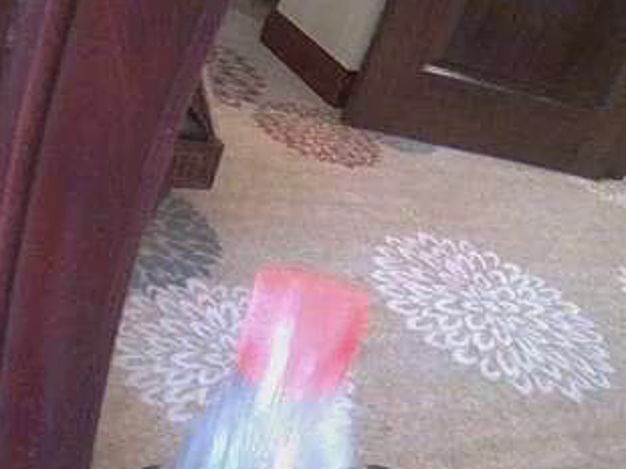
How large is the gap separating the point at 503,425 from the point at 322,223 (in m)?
0.491

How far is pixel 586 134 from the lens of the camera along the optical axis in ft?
6.958

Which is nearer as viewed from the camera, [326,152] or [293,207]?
[293,207]

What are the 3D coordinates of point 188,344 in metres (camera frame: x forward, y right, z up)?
(0.993, -0.159, -0.141)

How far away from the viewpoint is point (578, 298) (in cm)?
153.1

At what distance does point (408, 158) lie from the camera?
1.850 metres

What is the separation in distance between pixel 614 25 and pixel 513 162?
382 mm

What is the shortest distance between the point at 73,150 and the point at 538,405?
3.241 ft

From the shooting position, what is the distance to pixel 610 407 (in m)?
1.234

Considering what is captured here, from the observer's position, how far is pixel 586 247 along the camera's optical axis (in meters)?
1.763

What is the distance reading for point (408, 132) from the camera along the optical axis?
1952mm

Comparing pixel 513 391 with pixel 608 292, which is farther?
pixel 608 292

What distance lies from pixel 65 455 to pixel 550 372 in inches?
39.08

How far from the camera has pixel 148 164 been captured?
339mm

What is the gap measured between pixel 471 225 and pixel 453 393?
23.08 inches

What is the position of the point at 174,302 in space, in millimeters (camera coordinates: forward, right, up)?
(1059, -188, -92)

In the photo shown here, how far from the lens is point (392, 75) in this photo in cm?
187.3

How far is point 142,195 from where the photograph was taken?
1.136 feet

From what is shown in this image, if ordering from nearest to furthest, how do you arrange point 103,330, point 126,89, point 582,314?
1. point 126,89
2. point 103,330
3. point 582,314

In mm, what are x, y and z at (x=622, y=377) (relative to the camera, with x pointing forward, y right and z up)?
(1329, 504, -235)

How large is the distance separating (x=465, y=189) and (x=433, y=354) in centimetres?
70.1

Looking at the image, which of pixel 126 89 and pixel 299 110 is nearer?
pixel 126 89

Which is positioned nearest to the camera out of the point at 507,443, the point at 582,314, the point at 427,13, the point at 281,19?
the point at 507,443
